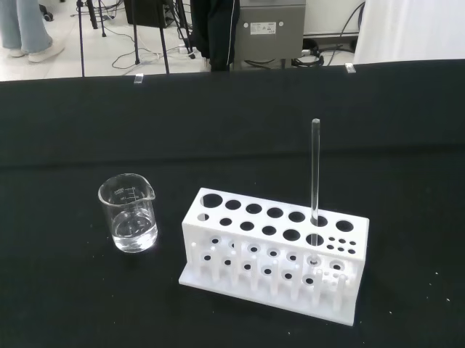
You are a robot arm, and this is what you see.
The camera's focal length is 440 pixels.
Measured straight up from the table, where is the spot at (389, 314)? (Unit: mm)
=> 0
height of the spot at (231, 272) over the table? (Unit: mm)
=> 27
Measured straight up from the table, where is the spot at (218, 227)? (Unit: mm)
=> 89
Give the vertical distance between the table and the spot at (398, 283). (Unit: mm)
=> 0
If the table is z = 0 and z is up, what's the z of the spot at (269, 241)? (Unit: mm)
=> 86
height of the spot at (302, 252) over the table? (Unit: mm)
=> 79
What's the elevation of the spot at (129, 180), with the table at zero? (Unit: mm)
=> 86
